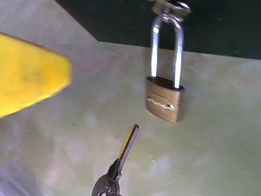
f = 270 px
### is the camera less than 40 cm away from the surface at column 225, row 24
Yes.

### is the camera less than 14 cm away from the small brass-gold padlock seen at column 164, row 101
No.

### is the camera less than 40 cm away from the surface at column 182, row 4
Yes.

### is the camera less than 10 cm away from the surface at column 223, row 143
No.

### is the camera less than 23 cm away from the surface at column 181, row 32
Yes.

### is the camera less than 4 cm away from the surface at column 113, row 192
No.

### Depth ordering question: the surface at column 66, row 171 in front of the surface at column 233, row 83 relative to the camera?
No.

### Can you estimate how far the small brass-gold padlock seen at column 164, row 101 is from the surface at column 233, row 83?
4.9 cm.

